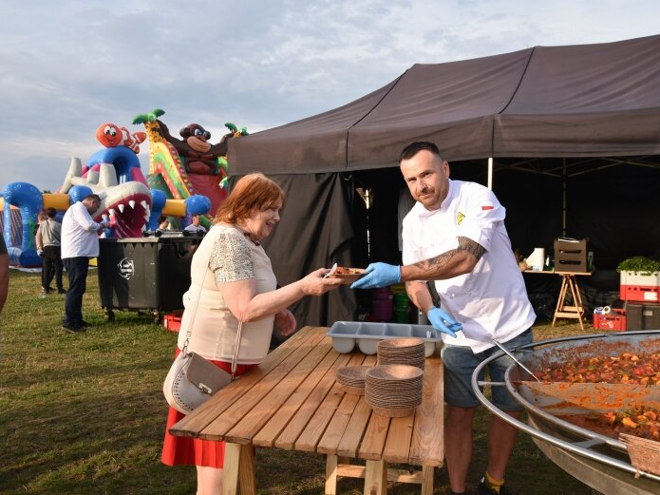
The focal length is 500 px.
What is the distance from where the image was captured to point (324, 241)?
244 inches

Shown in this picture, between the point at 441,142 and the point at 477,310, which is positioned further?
the point at 441,142

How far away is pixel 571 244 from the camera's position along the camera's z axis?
23.5 feet

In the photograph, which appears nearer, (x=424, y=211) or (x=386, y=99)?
(x=424, y=211)

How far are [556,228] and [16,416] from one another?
780 cm

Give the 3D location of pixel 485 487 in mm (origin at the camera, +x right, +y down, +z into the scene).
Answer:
(825, 1272, 2639)

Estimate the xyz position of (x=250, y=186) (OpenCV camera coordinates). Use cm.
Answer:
(-33, -25, 206)

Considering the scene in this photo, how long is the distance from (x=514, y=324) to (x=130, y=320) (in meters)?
6.95

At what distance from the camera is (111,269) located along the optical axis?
24.8 feet

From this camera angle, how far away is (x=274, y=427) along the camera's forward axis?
166 centimetres

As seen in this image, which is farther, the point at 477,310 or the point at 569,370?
the point at 477,310

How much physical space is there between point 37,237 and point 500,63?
31.8 feet

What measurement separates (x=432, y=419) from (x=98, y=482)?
2.51 metres

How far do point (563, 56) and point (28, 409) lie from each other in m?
8.06

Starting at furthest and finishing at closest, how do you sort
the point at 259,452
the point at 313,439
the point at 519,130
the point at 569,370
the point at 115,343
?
the point at 115,343, the point at 519,130, the point at 259,452, the point at 569,370, the point at 313,439

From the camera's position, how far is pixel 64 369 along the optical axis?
5.56m

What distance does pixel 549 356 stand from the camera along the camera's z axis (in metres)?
2.11

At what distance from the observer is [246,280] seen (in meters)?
1.93

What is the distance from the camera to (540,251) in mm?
7464

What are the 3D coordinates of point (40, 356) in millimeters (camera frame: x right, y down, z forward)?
(-3455, 1303, 6052)

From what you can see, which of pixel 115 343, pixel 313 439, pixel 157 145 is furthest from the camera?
pixel 157 145

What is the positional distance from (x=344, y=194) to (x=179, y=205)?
13220 millimetres

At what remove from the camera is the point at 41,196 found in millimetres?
14884
